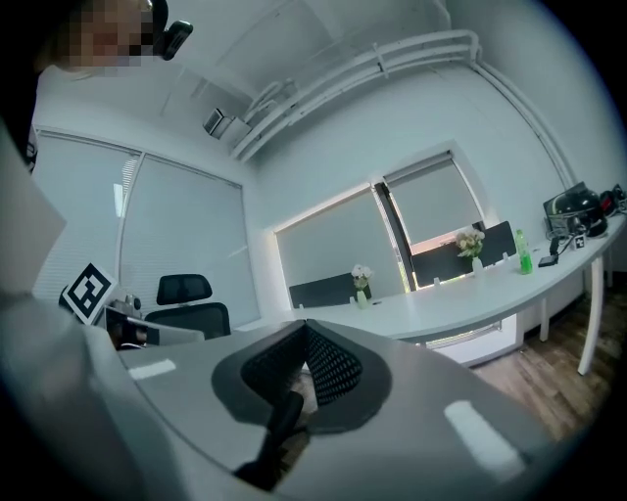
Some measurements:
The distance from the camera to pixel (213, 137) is 143.8 centimetres.
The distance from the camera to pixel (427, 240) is 102.2 centimetres.
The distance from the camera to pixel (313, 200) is 141.5 centimetres.
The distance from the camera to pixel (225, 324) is 83.9 centimetres.
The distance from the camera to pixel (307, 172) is 147.9 centimetres.
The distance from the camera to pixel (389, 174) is 117.4 centimetres.
